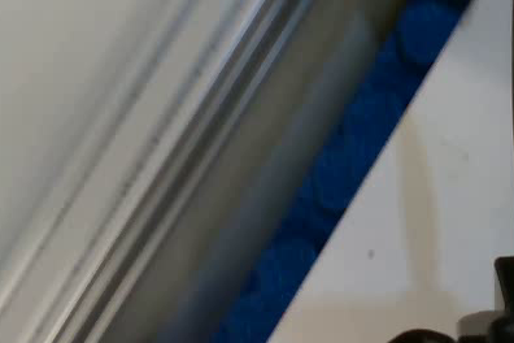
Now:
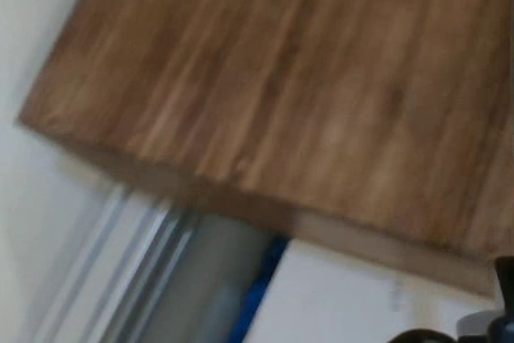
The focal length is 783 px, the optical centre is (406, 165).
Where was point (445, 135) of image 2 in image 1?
out of view
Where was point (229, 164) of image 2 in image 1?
out of view
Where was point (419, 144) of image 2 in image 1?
out of view
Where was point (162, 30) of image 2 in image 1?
out of view
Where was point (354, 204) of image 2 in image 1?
out of view
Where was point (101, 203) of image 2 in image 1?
out of view
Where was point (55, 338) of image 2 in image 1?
out of view
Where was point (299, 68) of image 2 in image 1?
out of view
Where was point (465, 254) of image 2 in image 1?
out of view
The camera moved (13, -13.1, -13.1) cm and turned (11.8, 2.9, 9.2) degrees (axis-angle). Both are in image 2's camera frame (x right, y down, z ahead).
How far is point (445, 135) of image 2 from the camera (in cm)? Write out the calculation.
Match in image 1: out of view, so can't triangulate
Depth by eye ≈ 48.5 cm
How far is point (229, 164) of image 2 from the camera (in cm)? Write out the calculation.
Match in image 1: out of view, so can't triangulate
Depth by eye ≈ 51.8 cm
